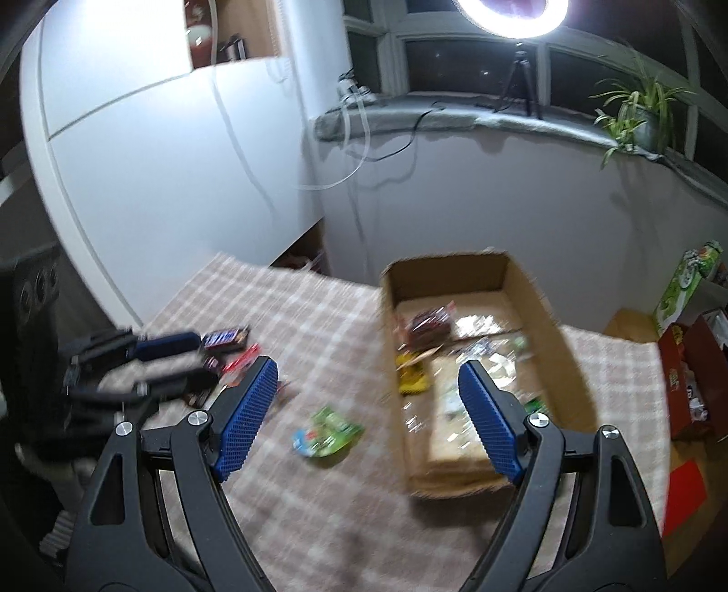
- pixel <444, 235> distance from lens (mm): 722
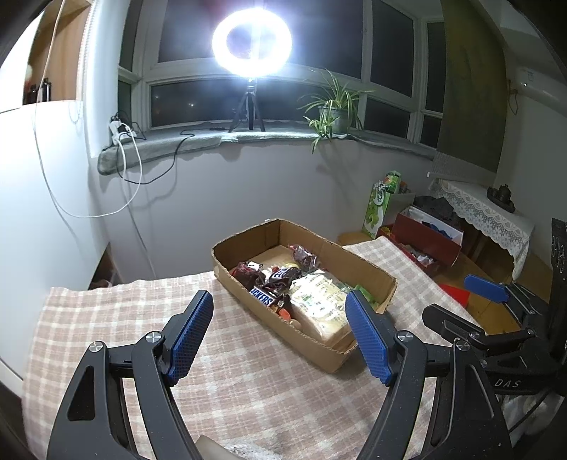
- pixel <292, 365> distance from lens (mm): 240
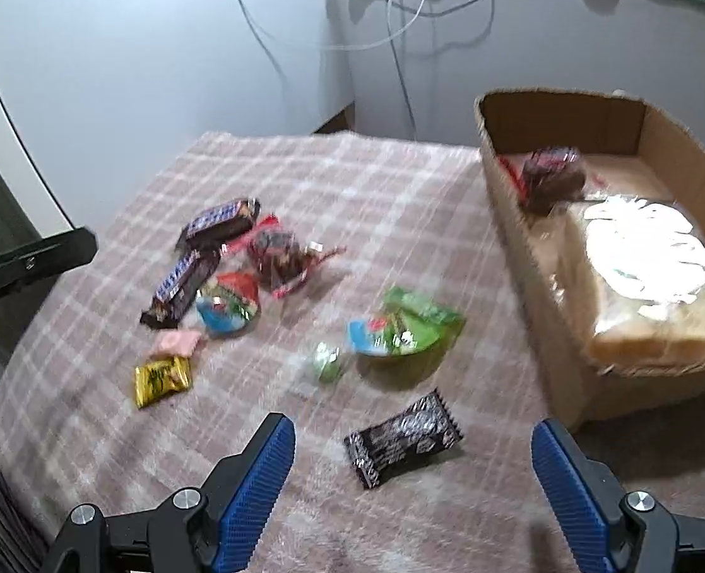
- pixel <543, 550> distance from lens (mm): 119
